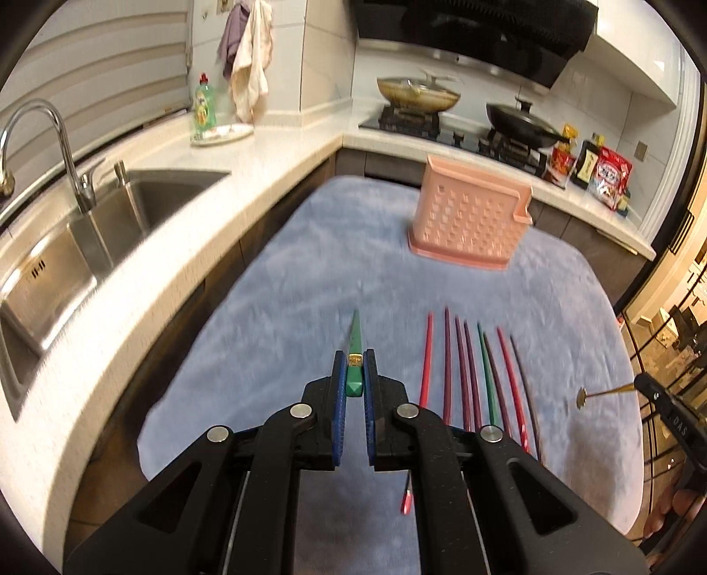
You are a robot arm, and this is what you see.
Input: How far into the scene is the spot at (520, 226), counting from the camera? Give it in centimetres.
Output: Roughly 36.1 cm
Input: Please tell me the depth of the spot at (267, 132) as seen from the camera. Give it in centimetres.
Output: Roughly 68.6 cm
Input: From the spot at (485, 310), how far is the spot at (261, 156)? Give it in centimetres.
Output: Roughly 54.3 cm
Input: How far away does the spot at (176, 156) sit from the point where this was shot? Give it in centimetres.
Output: Roughly 55.9 cm
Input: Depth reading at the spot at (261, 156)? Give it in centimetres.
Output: Roughly 53.5 cm
